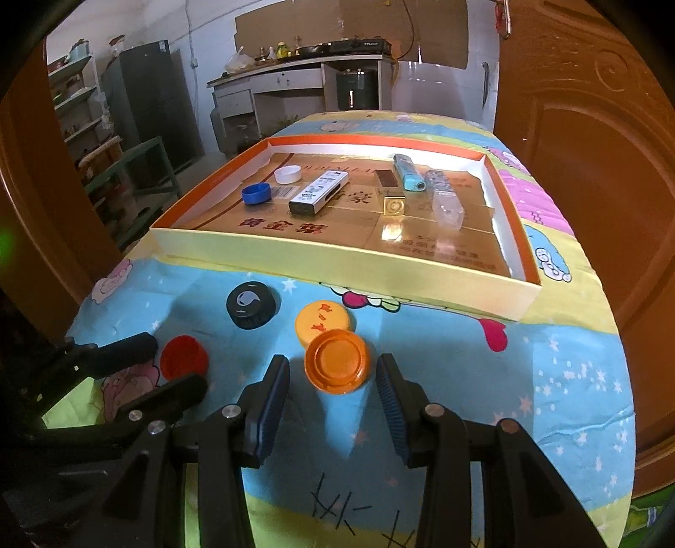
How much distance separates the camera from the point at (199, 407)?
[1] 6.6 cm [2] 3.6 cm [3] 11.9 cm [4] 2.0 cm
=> 3
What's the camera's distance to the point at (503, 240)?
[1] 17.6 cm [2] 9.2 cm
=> 1
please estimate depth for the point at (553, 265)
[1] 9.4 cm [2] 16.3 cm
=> 2
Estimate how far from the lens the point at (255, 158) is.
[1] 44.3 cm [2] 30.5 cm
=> 2
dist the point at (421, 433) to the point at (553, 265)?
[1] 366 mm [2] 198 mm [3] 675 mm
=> 2
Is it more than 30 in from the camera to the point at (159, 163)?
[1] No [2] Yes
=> 2
